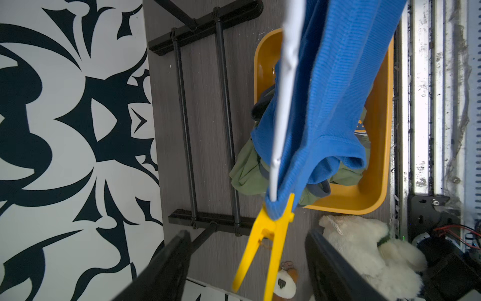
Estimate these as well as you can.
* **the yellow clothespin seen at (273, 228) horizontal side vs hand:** right
